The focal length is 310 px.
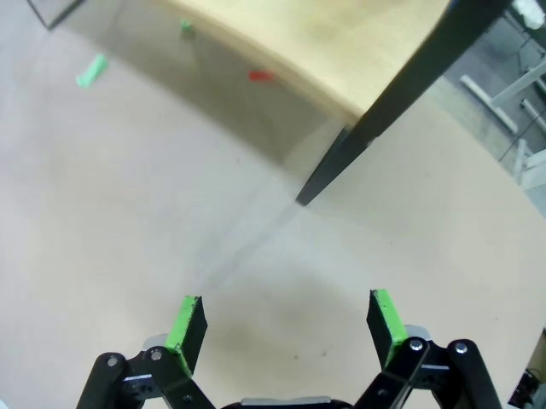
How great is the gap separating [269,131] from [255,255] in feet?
0.385

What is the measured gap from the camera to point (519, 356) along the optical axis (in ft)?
0.923

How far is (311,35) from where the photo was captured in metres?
0.123

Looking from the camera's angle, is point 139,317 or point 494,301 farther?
point 494,301

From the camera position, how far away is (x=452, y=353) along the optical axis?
0.083 meters

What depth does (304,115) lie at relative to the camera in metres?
0.294

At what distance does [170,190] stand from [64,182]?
4.58 inches

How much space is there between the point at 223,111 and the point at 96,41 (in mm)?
194

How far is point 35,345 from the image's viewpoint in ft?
0.746

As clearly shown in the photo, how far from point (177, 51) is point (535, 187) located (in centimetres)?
169.6

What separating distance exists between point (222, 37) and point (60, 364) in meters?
0.319

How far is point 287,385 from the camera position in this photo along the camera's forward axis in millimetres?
252

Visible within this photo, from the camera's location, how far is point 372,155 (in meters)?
0.295

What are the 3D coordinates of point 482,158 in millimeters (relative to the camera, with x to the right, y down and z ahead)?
(259, -67, 316)

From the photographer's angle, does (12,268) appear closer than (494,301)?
Yes

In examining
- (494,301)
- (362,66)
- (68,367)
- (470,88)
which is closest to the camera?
(362,66)

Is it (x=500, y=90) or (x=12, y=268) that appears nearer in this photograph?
(x=12, y=268)

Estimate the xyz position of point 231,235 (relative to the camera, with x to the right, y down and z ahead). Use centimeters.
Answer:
(-3.7, 2.0, 26.8)

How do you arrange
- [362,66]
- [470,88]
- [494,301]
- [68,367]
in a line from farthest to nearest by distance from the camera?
[470,88] > [494,301] > [68,367] > [362,66]

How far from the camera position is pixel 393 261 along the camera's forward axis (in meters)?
0.281

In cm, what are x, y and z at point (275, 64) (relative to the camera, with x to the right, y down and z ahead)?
(0.1, -6.6, 12.5)

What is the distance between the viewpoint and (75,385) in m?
0.227

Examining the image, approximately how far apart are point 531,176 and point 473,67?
70.4cm
